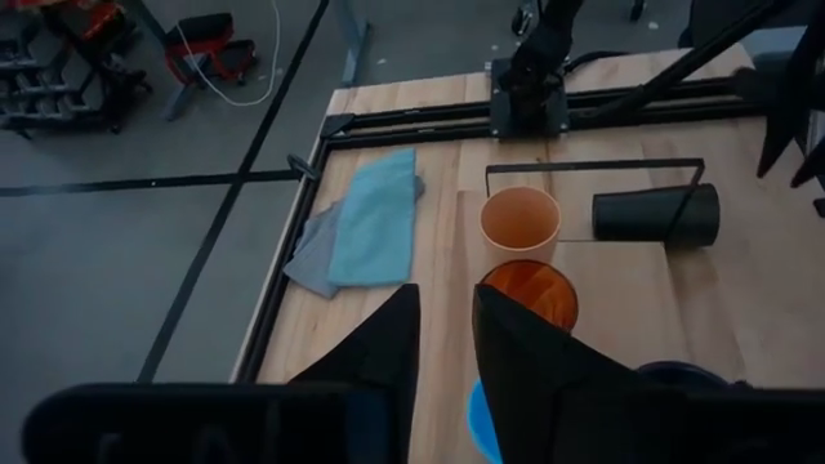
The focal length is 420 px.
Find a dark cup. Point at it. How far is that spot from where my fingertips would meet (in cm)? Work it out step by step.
Where the fingertips would meet: pixel (453, 308), depth ≈ 11.0 cm
Dark cup: pixel (632, 213), depth ≈ 51.1 cm
Forward = object depth − fingertip depth = 51.1 − 11.0 = 40.1 cm
Right of the fingertips ≈ 25.7 cm
Down from the fingertips ≈ -4.7 cm
Total distance = √(forward² + right² + down²) = √(40.1² + 25.7² + (-4.7)²) = 47.9 cm
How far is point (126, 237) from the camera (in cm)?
214.2
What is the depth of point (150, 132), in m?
2.69
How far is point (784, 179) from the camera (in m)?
0.55
